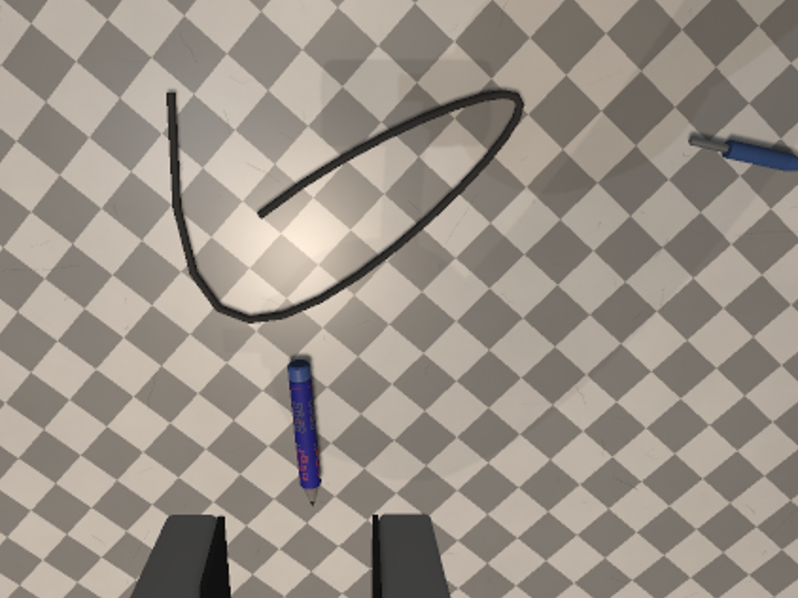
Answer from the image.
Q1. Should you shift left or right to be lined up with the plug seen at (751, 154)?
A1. right

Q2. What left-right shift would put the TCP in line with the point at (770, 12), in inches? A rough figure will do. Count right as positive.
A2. +8

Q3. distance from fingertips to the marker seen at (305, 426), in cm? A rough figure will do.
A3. 25

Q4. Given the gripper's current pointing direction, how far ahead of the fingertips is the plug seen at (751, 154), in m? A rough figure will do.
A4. 0.23

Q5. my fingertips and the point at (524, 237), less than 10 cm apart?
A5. No

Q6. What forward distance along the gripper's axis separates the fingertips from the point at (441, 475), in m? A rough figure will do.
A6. 0.23

